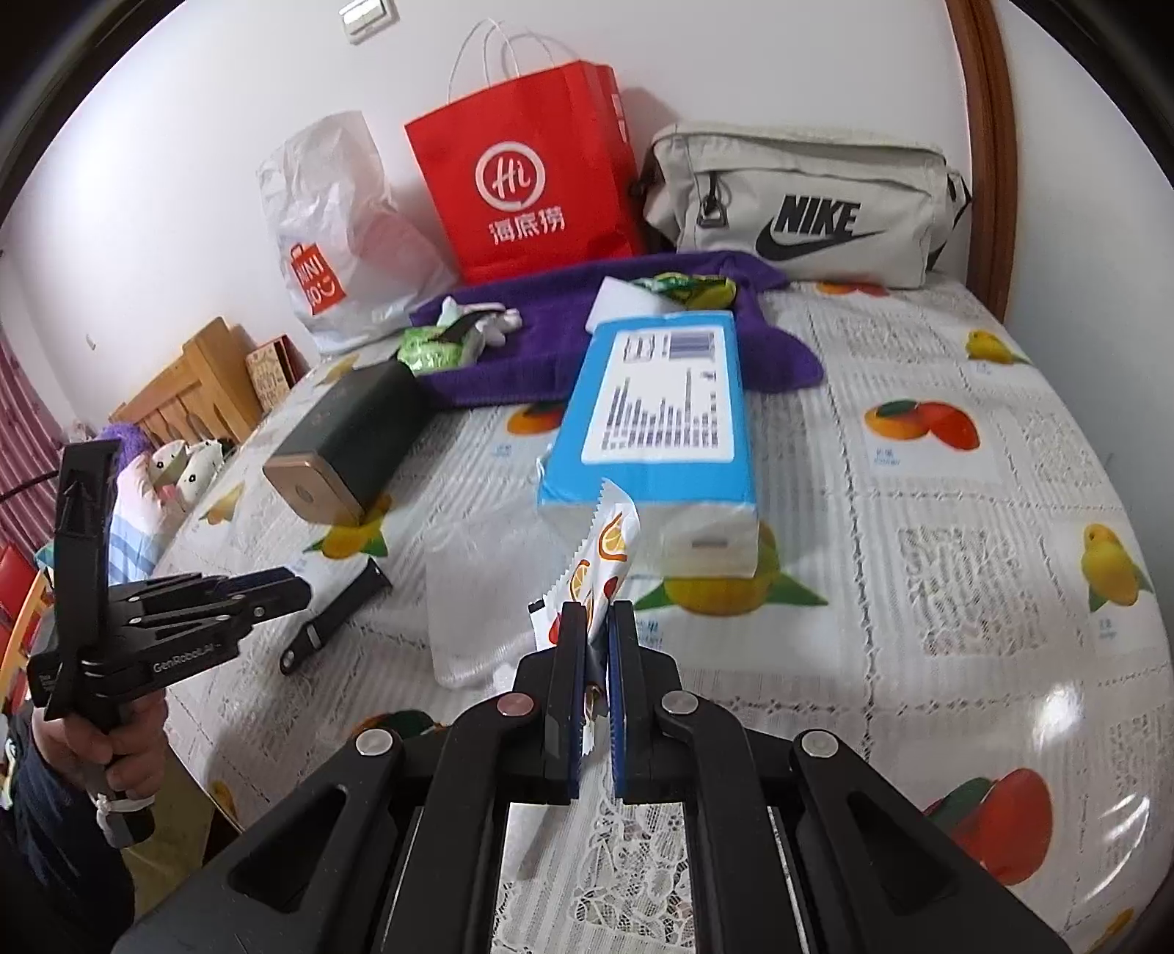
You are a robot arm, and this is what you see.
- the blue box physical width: 8.5 cm
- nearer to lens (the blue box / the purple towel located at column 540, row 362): the blue box
